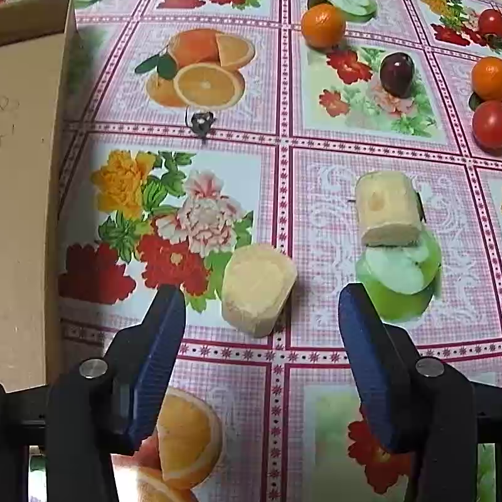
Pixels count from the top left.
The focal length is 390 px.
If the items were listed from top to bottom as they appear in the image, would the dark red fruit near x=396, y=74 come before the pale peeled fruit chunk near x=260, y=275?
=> yes
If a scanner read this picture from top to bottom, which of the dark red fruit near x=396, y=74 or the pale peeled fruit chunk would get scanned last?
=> the pale peeled fruit chunk
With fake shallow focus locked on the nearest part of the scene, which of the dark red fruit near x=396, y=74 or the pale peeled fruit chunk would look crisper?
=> the pale peeled fruit chunk
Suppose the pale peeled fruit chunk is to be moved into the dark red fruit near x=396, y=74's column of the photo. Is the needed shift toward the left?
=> no
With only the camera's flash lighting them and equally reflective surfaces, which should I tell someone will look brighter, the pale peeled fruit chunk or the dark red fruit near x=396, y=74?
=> the pale peeled fruit chunk
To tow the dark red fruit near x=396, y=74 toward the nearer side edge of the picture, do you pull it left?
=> no
